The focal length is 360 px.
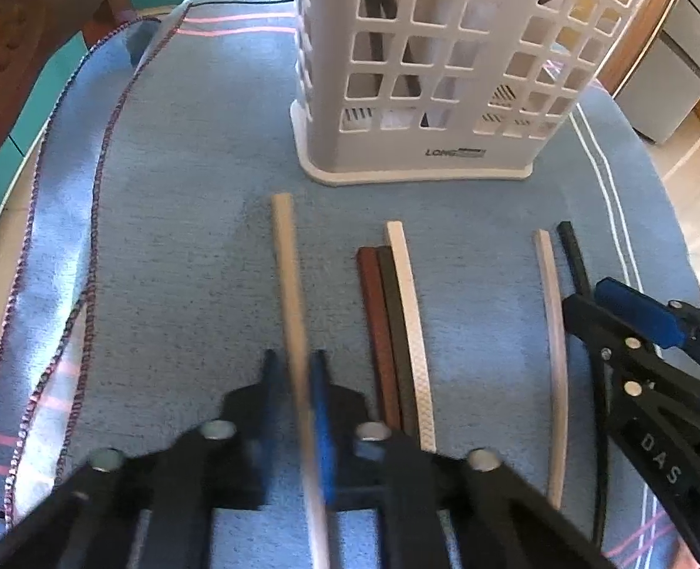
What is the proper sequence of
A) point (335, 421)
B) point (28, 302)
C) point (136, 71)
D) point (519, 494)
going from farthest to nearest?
point (136, 71)
point (28, 302)
point (335, 421)
point (519, 494)

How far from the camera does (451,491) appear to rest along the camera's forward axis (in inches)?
2.84

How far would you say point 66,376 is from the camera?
9.8 centimetres

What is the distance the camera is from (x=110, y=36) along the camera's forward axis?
0.149 m

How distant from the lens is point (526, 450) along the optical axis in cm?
12.7

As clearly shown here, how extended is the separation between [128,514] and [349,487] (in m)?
0.050

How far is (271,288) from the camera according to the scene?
13.5 cm

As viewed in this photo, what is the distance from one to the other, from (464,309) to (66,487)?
148mm

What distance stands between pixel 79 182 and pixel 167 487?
0.491 ft

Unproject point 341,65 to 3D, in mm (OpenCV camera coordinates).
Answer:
(0, -73, 105)

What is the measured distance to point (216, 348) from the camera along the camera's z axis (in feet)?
0.399

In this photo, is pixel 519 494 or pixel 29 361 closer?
pixel 519 494

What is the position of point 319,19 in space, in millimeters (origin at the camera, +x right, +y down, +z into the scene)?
(-6, -82, 90)

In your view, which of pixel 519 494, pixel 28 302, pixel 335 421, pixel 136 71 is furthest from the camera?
pixel 136 71

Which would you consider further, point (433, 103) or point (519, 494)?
point (433, 103)

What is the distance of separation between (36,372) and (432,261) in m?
0.173

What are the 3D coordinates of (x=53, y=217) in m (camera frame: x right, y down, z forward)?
(-0.138, -0.031, 0.126)

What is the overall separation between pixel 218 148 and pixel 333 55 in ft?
0.253

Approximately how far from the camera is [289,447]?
0.116 m

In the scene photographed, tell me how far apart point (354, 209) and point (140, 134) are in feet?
0.358

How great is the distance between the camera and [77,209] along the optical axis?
12.9cm

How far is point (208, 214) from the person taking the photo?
0.458 feet

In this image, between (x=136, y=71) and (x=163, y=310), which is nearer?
(x=163, y=310)
